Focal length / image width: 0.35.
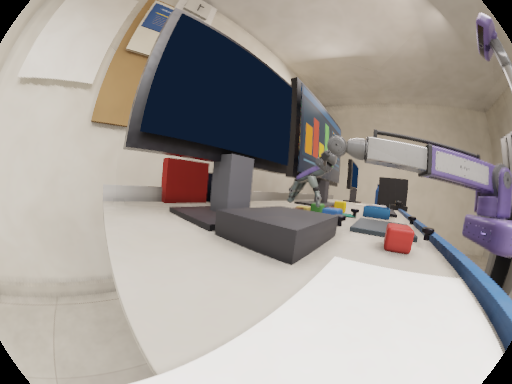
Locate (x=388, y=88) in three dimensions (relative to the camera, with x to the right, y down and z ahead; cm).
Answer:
(236.9, -185.0, 218.6)

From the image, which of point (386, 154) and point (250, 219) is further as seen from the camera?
point (386, 154)

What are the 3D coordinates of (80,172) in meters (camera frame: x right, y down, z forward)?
(-1.130, -0.126, 0.747)

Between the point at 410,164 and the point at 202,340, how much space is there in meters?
0.616

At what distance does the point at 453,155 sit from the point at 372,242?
415mm

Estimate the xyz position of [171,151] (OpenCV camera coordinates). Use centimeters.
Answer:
(-19.8, -9.5, 37.9)

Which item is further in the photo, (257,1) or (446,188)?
(446,188)

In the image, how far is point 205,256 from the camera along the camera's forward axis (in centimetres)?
22.7

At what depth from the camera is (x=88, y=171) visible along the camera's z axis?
0.793 meters

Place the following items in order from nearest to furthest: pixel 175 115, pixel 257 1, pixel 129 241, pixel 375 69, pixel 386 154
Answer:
pixel 129 241
pixel 175 115
pixel 386 154
pixel 257 1
pixel 375 69

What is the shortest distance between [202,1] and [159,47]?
5.890 ft

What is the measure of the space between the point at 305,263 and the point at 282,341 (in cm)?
15.4

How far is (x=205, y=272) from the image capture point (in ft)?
0.601

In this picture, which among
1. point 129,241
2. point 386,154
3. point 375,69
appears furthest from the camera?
point 375,69

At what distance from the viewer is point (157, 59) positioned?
0.300 m

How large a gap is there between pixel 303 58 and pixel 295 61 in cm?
15.0

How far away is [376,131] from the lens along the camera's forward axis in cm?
47.0

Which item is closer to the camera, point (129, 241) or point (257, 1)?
point (129, 241)

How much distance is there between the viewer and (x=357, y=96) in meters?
2.811

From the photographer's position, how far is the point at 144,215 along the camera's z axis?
1.307ft

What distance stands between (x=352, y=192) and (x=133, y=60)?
265.4 cm

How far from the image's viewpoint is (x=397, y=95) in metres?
2.271

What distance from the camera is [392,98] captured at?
243.4cm
